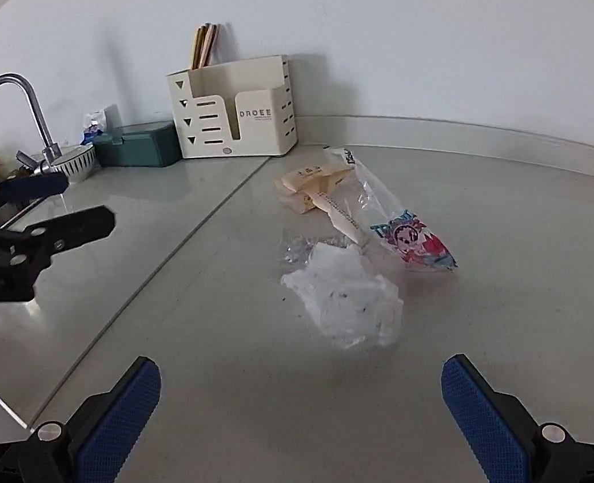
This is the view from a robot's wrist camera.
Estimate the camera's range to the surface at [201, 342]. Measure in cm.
About 27.0 centimetres.
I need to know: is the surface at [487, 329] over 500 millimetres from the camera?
nope
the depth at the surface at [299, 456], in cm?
Roughly 18.3 centimetres.
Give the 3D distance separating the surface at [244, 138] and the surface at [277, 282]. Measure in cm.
The distance is about 32.2 centimetres.
